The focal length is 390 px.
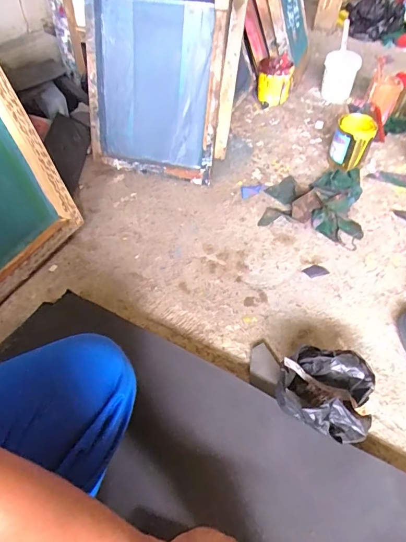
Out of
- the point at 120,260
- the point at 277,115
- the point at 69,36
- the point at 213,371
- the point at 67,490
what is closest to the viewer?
the point at 67,490

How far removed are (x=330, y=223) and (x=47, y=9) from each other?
43.75 inches

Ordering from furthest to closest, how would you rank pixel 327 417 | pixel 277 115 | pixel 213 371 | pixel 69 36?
pixel 277 115
pixel 69 36
pixel 213 371
pixel 327 417

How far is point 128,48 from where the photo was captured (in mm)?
973

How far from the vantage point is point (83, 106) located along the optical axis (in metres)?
1.232

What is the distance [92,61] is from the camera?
3.235 ft

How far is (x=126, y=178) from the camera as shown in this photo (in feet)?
3.568

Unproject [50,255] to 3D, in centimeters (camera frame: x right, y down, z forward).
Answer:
(-35.0, -3.5, 88.5)

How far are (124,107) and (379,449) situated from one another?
0.992 m

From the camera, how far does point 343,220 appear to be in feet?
3.139

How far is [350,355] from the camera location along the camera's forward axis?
0.640m

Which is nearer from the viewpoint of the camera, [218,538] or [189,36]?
[218,538]

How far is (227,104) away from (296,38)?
53.6cm

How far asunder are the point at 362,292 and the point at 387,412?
0.266 m

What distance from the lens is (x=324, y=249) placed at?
926mm

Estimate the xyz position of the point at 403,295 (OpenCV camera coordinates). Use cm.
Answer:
(43.5, 5.4, 83.8)

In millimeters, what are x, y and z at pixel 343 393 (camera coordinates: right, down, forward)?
(238, 208, 655)

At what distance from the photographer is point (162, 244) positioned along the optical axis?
93.9cm

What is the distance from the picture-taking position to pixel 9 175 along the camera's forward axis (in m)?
0.822

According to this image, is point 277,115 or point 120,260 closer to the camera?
point 120,260

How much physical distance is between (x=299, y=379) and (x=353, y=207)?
1.772 ft

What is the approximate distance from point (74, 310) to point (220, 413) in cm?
35.3
